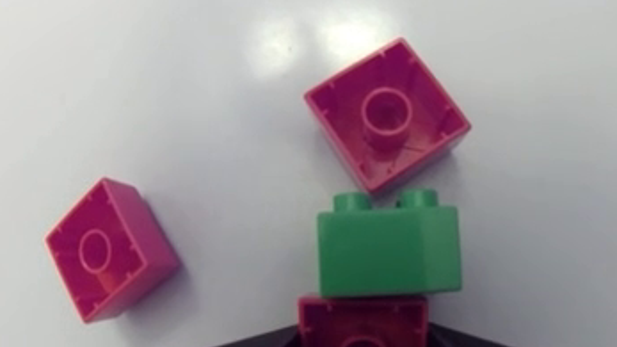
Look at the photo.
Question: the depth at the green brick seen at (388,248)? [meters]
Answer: 0.088 m

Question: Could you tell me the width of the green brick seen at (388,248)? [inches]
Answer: 0.7 in

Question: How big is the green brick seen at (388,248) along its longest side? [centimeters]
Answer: 3.1 cm

